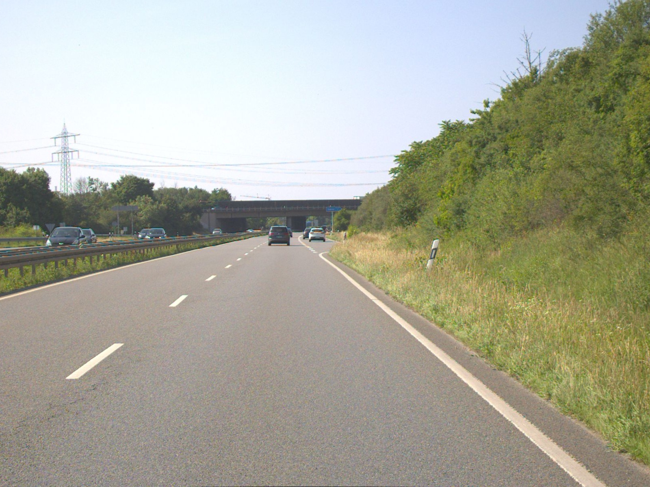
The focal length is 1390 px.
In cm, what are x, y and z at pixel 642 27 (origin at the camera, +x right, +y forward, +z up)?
(867, 3819, 586)

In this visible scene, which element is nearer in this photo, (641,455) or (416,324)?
(641,455)

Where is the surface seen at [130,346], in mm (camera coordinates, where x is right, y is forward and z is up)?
(-2348, 16771, -1237)

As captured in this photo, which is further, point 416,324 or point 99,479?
point 416,324

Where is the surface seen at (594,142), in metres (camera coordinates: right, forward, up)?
(6.52, 33.80, 2.43)

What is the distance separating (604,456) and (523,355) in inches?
222

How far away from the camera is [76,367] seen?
14.4 meters

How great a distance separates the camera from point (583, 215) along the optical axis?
28.9m

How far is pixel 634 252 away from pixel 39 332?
38.9ft

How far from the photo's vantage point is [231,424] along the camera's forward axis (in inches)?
411

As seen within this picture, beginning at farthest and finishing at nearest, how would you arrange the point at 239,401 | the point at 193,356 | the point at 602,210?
1. the point at 602,210
2. the point at 193,356
3. the point at 239,401

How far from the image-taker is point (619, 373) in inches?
470

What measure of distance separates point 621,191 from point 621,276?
4.38 metres

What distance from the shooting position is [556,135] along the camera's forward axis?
4184 centimetres

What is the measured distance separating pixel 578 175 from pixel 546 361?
2188 cm

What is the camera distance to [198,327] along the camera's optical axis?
20084 millimetres

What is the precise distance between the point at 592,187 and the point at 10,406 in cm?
1936

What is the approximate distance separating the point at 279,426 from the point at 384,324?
33.5 feet

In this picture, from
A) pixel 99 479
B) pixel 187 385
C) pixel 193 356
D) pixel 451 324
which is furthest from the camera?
pixel 451 324

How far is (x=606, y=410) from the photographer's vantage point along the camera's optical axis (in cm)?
1069

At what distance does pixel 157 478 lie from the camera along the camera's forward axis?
8.16 m

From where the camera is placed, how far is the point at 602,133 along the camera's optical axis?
33750 mm

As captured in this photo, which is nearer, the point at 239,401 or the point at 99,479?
the point at 99,479
